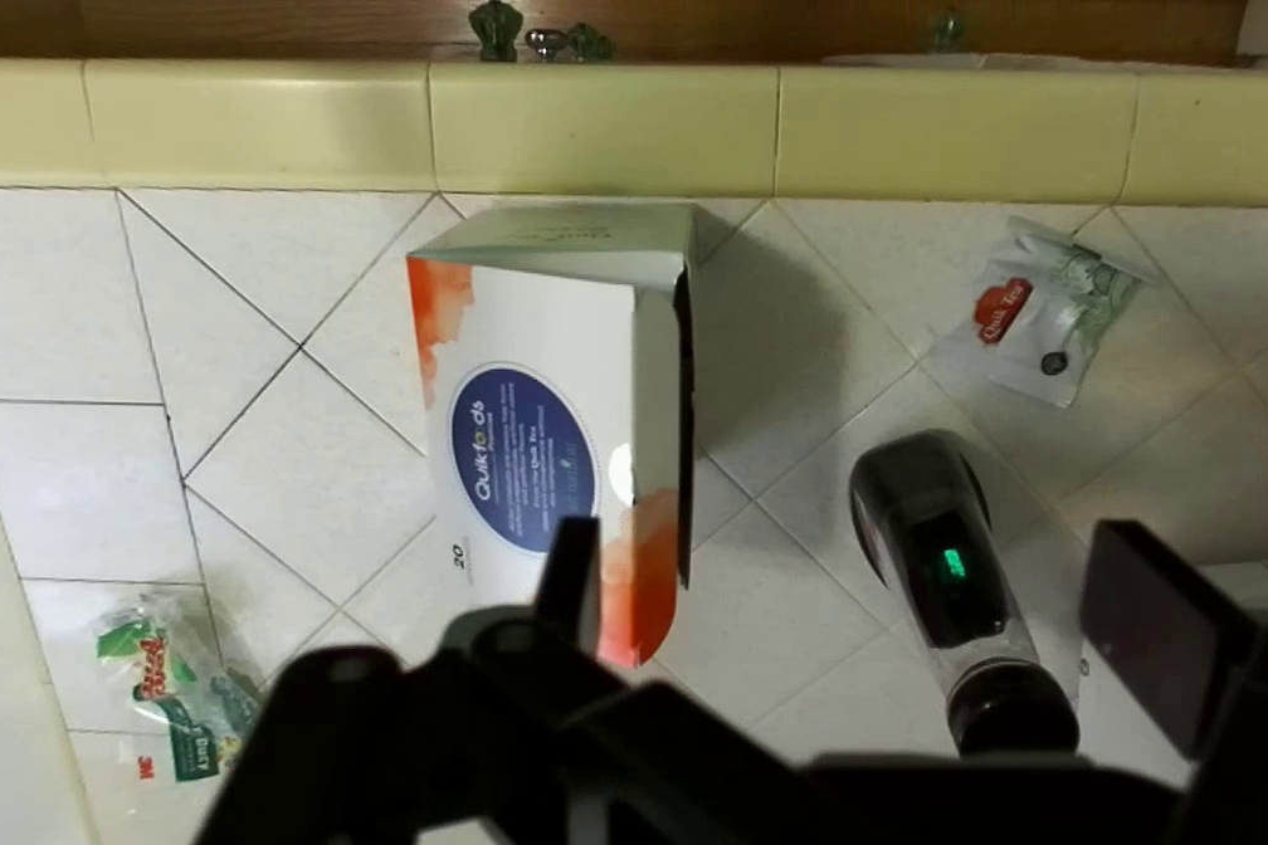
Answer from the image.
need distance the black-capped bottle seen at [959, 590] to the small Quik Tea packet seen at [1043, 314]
around 14.4 centimetres
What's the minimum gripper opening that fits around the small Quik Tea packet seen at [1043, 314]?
around 6.6 centimetres
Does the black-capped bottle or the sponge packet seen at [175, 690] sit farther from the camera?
the sponge packet
